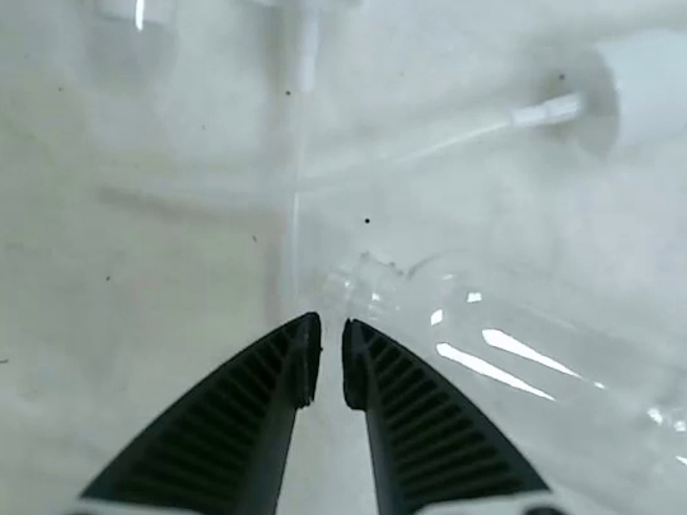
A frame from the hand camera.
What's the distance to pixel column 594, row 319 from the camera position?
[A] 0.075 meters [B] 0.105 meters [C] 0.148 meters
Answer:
[C] 0.148 meters
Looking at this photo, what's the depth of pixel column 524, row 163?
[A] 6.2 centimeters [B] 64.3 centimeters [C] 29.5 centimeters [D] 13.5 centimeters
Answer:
[D] 13.5 centimeters
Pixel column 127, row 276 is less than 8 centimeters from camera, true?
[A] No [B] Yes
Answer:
[A] No
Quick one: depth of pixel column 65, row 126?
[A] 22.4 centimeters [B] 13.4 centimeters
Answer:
[B] 13.4 centimeters
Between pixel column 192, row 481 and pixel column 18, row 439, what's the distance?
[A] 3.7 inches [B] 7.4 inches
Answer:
[A] 3.7 inches
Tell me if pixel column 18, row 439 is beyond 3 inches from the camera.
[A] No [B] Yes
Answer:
[B] Yes
